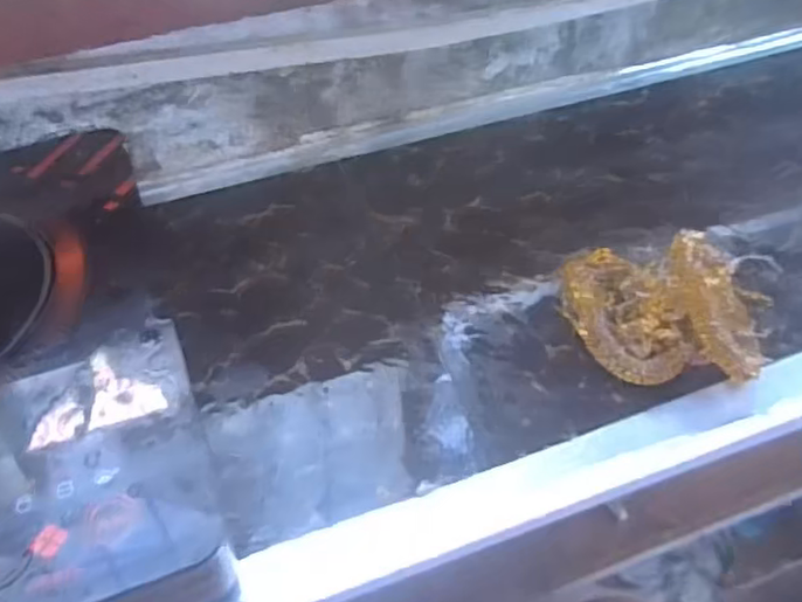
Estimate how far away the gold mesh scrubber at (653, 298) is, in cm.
54.7
